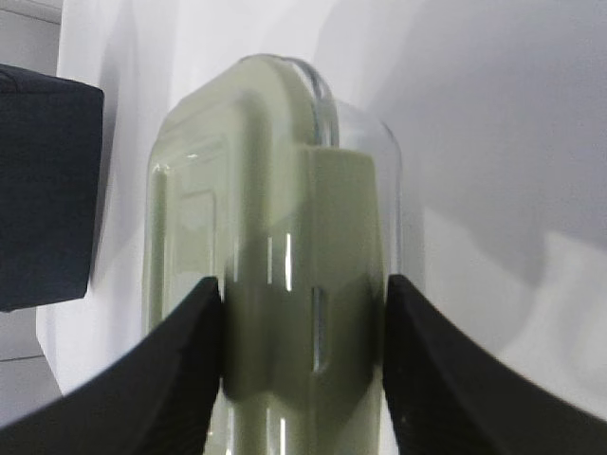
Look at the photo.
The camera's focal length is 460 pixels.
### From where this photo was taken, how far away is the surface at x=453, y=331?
about 90 mm

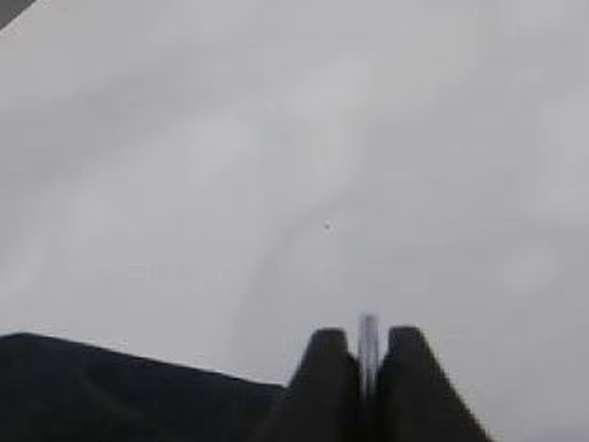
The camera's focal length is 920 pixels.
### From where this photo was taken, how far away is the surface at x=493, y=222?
about 399 mm

